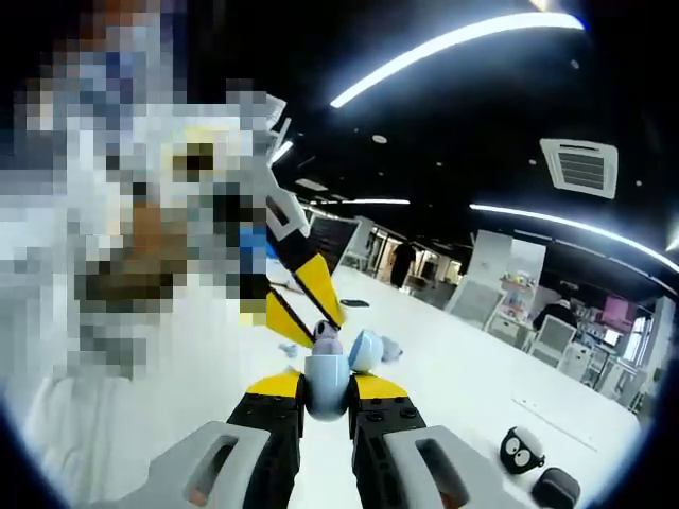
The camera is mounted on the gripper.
Prompt: farther from camera: the point at x=172, y=388 or the point at x=172, y=132?
(1) the point at x=172, y=132
(2) the point at x=172, y=388
Response: (2)

Prompt: Determine whether the pale blue plastic earbud case @ x=327, y=384 is located at a distance greater than 20 cm from the camera.
(1) No
(2) Yes
Response: (1)

Prompt: Which of these two is further from the camera: the point at x=277, y=341, the point at x=519, y=329?
(1) the point at x=519, y=329
(2) the point at x=277, y=341
Response: (1)

